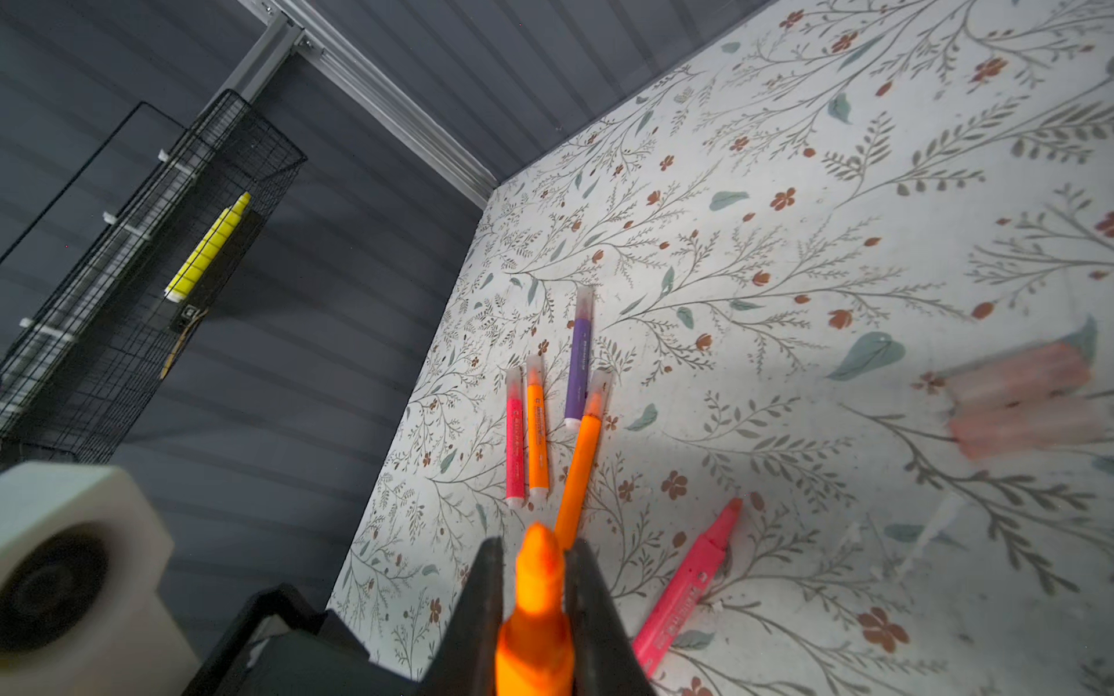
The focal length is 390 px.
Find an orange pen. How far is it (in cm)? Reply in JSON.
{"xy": [535, 378], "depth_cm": 37.5}
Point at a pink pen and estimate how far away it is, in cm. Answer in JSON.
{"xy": [516, 457], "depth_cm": 34.5}
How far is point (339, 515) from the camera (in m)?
0.568
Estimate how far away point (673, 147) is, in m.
0.390
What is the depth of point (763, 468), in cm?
21.1
